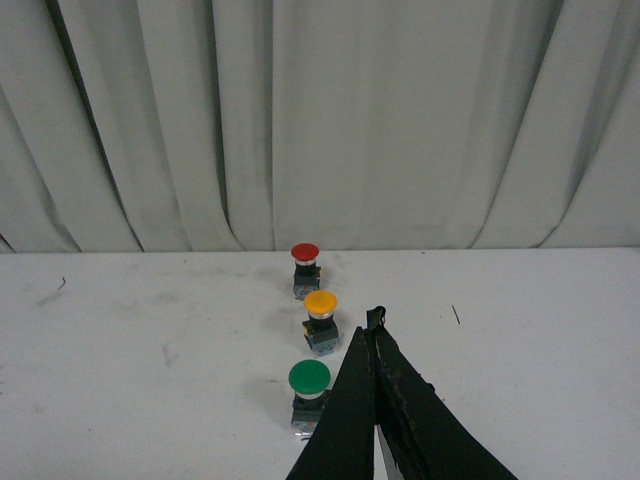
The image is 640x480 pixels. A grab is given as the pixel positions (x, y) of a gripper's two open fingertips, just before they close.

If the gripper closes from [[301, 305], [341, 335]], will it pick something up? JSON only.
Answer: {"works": true}

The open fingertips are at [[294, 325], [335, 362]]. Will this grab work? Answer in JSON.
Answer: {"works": false, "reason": "slips"}

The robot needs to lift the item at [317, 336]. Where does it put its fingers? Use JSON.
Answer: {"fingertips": [[295, 320], [345, 319]]}

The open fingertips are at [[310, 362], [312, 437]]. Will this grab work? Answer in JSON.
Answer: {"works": true}

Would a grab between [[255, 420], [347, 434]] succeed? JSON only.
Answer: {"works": false, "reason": "slips"}

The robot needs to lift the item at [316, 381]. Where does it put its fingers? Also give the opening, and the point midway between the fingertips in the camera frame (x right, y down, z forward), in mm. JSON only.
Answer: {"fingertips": [[278, 398], [341, 394]], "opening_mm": 59, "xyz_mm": [-10, 144, 377]}

